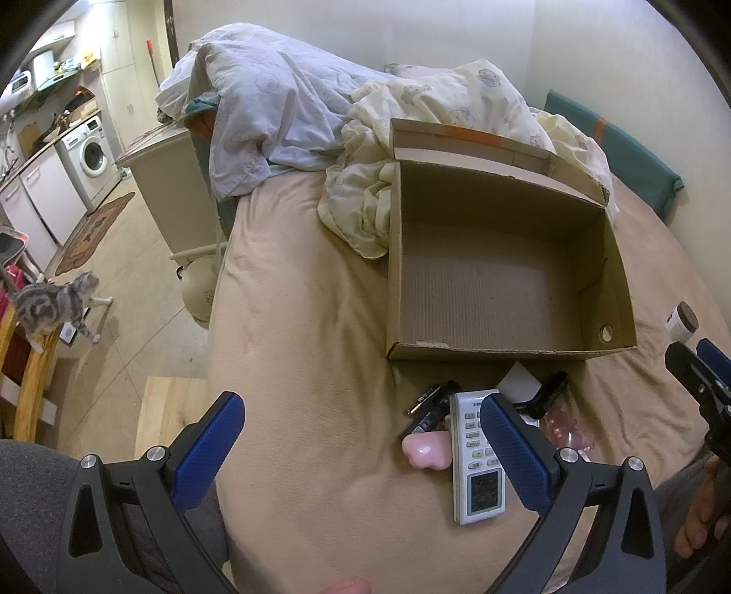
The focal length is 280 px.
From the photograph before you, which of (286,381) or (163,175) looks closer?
(286,381)

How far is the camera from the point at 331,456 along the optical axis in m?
0.23

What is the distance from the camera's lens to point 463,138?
371 mm

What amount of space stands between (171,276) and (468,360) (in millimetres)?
1190

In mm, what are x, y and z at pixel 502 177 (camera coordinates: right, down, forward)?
(148, -142, 249)

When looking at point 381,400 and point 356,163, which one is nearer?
point 381,400

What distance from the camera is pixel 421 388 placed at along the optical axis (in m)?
0.27

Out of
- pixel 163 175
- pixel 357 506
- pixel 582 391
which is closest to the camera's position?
pixel 357 506

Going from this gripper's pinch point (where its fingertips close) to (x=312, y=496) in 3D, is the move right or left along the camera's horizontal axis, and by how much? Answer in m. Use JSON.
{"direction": "left", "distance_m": 0.044}

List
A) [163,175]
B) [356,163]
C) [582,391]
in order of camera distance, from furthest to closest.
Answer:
[163,175] → [356,163] → [582,391]

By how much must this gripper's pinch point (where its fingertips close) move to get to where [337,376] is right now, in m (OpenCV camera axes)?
(-0.025, 0.031, 0.145)

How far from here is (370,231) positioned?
363 millimetres

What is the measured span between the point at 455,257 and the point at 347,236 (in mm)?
146

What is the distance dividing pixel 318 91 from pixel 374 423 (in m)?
0.75

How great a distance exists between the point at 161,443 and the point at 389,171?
745 millimetres

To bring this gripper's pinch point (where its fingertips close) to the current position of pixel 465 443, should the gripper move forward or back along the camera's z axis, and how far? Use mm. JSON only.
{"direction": "forward", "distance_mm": 74}

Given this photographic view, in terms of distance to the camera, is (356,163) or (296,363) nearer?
(296,363)

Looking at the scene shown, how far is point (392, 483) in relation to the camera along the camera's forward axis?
8.45 inches

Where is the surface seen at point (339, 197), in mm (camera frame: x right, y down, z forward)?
(-35, -168, 395)

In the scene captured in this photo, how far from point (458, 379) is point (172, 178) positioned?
0.86m

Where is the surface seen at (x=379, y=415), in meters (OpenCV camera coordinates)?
(0.016, 0.099, 0.253)

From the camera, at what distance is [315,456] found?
0.23 metres

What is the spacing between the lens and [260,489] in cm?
20.4

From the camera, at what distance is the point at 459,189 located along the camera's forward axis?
27.7 centimetres

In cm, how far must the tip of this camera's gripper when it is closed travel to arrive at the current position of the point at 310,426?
14.4

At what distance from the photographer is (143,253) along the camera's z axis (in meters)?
1.10

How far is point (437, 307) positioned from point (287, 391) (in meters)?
0.19
